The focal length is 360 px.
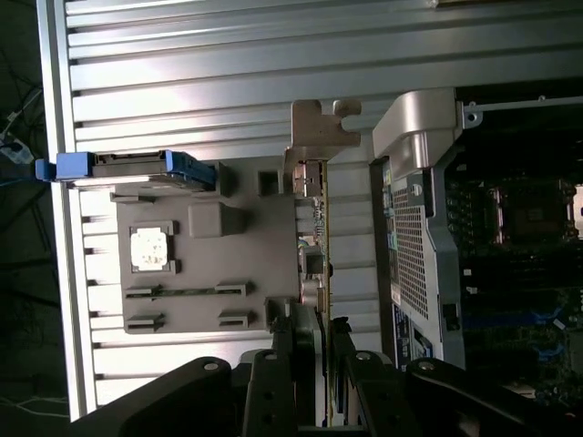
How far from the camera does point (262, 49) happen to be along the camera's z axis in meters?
0.435

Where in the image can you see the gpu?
(322, 228)

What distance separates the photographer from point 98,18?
1.473 feet

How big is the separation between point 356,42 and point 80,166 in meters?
0.334

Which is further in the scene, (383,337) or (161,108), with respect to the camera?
(161,108)

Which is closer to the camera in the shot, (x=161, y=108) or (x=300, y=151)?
(x=300, y=151)

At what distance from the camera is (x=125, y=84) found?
44.7 centimetres

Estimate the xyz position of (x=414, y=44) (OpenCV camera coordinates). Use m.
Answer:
(0.148, -0.214, 0.424)

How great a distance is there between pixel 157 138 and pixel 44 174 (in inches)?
7.06

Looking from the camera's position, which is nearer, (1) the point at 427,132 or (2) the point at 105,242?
(1) the point at 427,132

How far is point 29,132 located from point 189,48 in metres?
1.210

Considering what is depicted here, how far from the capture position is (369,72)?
0.428 metres

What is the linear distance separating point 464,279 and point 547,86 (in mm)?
217

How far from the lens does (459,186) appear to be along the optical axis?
1.329 feet

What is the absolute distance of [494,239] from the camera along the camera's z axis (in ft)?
1.320

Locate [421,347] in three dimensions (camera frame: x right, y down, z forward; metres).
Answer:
(0.138, 0.131, 0.377)

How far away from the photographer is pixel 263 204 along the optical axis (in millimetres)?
431

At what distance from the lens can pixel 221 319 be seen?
1.349 ft
